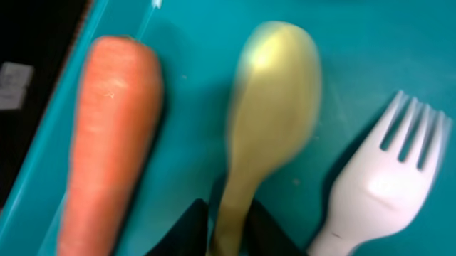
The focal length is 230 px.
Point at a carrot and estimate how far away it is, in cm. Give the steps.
Location: (117, 113)
Edge pixels: (72, 143), (145, 154)
Span in the image = sqrt((145 - 72)^2 + (154 - 143)^2) = 74 px
Physical span: about 2.9 cm
Depth = focal length * physical span / span in the image = 230 * 2.9 / 74 = 9.0 cm
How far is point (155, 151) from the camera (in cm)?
10.5
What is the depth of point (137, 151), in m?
0.092
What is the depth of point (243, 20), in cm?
9.6
